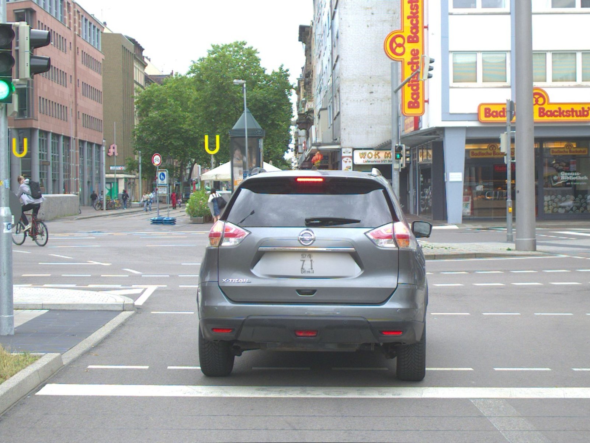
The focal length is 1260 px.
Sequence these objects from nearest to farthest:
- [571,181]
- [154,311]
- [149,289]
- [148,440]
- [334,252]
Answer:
[148,440] → [334,252] → [154,311] → [149,289] → [571,181]

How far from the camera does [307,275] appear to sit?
9150mm

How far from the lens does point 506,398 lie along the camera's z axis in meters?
9.49

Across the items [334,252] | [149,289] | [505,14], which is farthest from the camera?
[505,14]

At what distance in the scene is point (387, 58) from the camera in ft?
207

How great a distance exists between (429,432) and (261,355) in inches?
75.5

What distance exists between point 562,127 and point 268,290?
41.6 meters

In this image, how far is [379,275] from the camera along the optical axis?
30.0ft

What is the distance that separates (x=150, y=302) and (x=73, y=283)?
3.14 m

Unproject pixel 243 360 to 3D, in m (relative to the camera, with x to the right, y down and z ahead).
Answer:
(-0.41, 1.09, 9.99)

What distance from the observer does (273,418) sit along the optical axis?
8549 mm

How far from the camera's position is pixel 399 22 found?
206 ft

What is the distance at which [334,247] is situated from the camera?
9089 mm

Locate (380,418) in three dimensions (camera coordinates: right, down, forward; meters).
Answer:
(0.58, 1.33, 8.62)

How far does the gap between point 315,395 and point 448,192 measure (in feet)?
145

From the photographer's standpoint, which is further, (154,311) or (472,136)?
(472,136)

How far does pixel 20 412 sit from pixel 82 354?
2994 millimetres

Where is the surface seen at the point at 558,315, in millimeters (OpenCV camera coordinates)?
(3324, 1178, 15941)

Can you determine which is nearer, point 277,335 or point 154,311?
point 277,335

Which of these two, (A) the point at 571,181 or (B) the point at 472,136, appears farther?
(A) the point at 571,181

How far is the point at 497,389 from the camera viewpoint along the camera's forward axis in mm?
9989

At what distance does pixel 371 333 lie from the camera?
896cm

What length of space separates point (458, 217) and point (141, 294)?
32.2 meters
